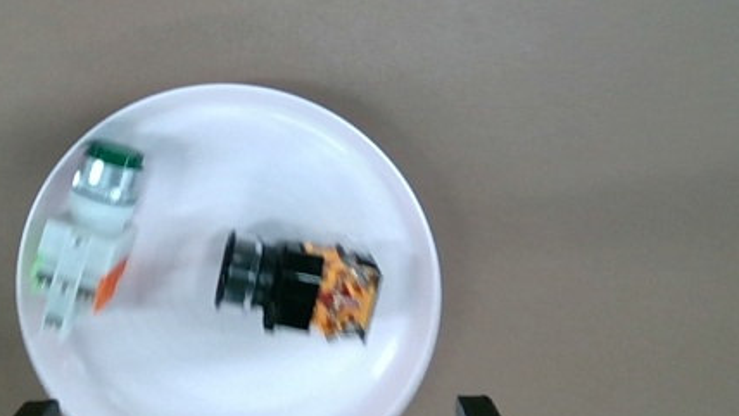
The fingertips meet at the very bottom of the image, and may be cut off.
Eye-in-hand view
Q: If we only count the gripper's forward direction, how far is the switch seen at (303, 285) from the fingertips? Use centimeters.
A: Approximately 11.5 cm.
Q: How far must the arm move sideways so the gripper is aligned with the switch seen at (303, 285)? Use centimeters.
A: 1.2 cm right.
